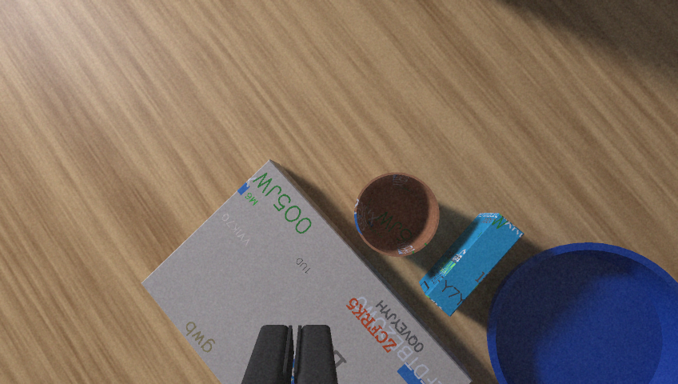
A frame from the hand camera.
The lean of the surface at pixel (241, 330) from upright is 90 degrees.
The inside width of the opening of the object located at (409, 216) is 4.7 centimeters.
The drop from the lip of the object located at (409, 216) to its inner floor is 3.9 centimeters.
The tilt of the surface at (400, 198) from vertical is 90 degrees.
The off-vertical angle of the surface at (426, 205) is 9 degrees.
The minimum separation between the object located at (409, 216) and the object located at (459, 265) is 1.8 centimeters.
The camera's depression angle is 82 degrees.
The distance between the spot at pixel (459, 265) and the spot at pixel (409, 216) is 5.5 centimeters.
